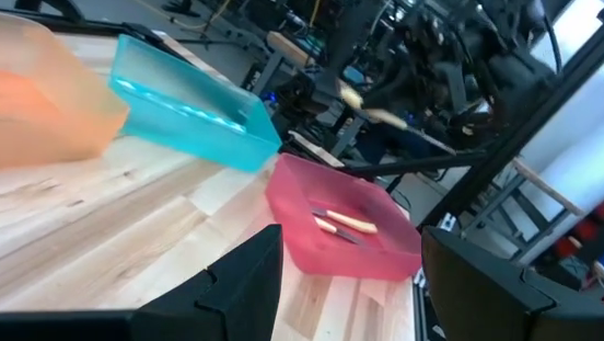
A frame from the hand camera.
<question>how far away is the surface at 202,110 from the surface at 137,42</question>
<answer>approx. 148mm</answer>
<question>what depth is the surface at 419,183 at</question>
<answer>approx. 3951mm</answer>
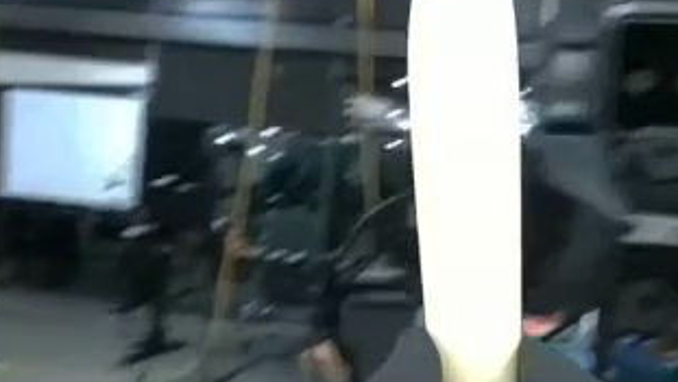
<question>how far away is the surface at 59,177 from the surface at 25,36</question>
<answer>approx. 1027mm</answer>
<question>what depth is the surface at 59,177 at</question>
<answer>approx. 5295mm</answer>
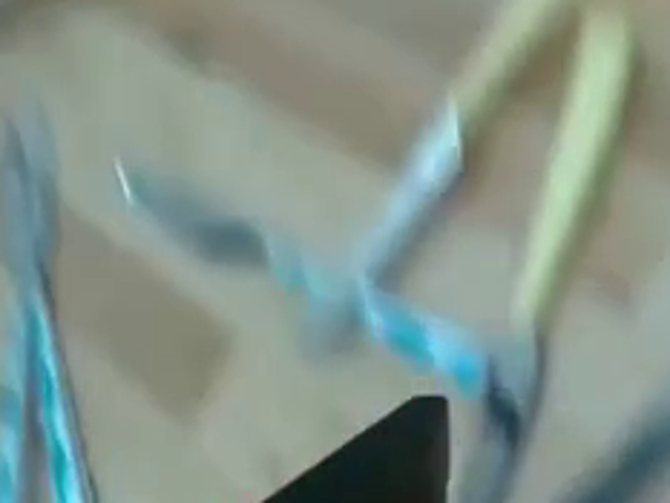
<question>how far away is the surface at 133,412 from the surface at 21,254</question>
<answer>approx. 122mm</answer>
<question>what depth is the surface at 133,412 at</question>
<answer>approx. 428mm</answer>
